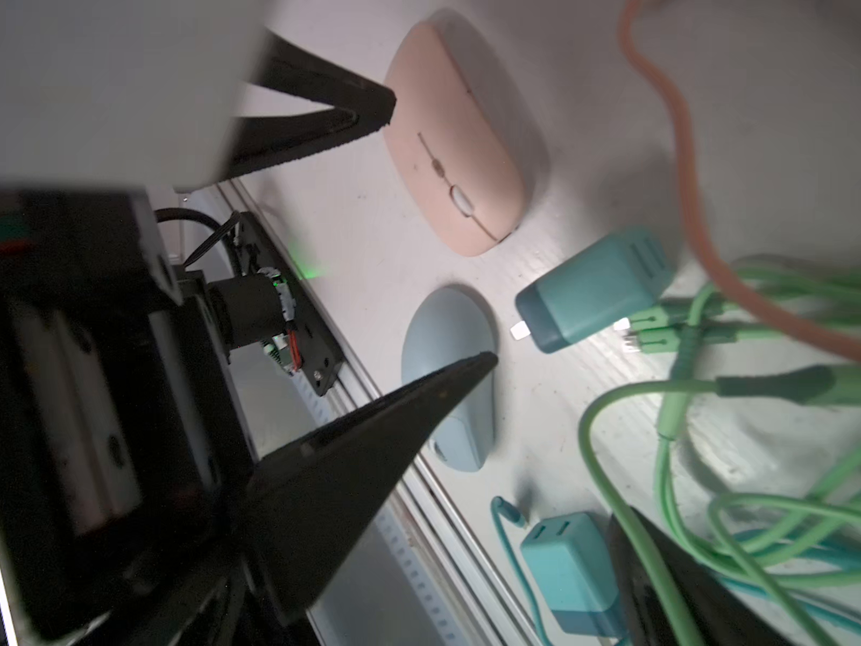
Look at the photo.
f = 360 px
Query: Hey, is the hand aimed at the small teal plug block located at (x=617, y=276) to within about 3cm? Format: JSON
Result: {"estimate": false}
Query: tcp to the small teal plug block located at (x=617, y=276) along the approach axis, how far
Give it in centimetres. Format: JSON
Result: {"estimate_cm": 4.2}
